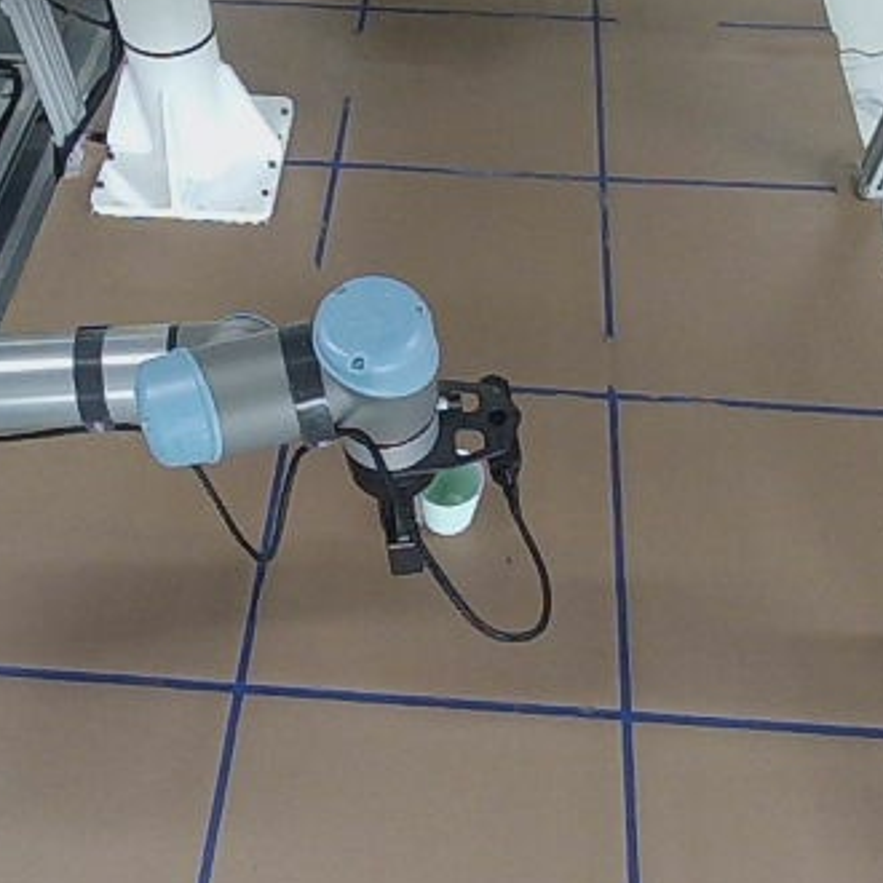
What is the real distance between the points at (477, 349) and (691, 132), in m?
0.55
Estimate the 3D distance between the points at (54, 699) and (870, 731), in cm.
83.1
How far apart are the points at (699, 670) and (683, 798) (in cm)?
13.4
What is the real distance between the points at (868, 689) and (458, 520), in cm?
46.0
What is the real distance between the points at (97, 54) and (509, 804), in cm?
109.5
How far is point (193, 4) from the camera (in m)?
1.24
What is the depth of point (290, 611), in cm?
107.3
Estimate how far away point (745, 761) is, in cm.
98.1
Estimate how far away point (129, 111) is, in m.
1.41
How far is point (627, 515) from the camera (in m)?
1.14
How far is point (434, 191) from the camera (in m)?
1.45
